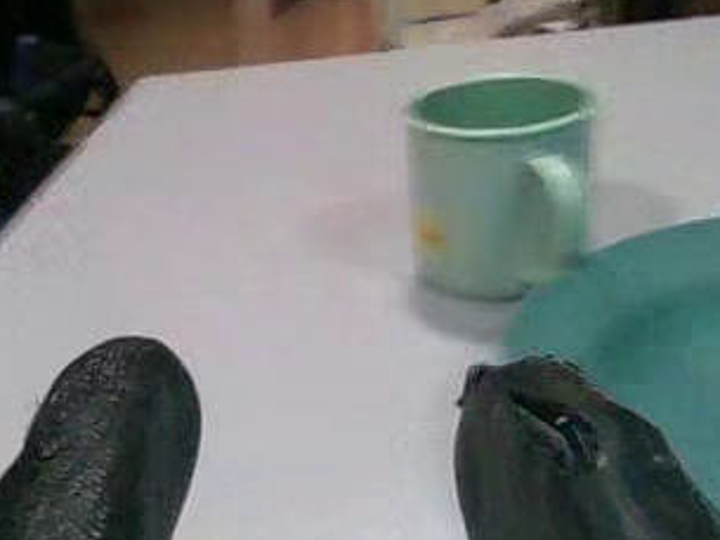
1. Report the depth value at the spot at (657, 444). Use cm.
about 8 cm
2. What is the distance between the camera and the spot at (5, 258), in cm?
about 52 cm
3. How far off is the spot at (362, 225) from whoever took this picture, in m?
about 0.50 m
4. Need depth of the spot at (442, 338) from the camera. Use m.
about 0.39 m
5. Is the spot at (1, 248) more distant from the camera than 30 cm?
yes
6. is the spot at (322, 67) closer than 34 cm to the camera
no
